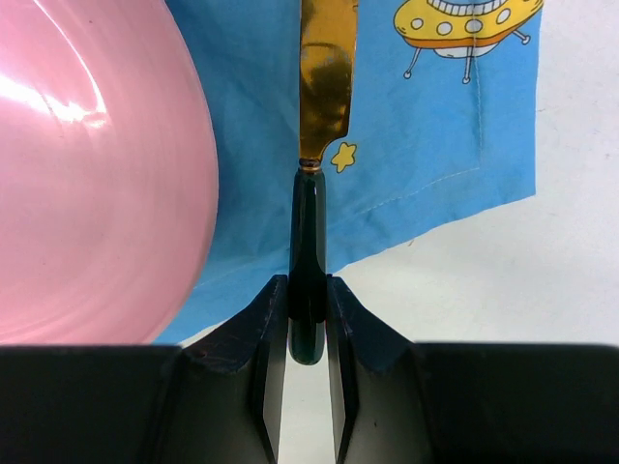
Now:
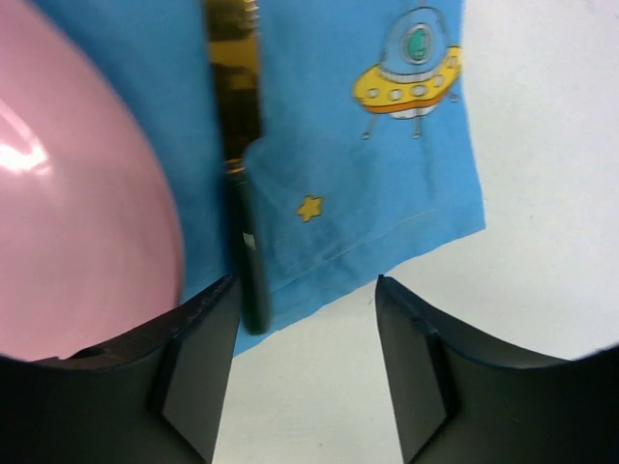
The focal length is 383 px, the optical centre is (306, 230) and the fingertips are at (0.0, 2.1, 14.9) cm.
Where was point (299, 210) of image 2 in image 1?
[334, 159]
